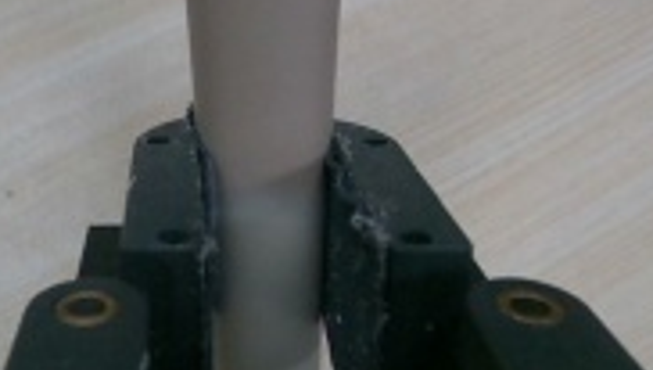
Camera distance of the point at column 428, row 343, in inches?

3.2 in

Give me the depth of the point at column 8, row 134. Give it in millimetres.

175 mm

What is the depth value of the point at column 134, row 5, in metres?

0.193 m

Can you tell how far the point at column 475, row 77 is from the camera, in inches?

8.5 in

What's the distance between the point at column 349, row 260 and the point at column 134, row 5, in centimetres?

12.7 cm

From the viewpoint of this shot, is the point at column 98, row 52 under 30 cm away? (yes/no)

Yes

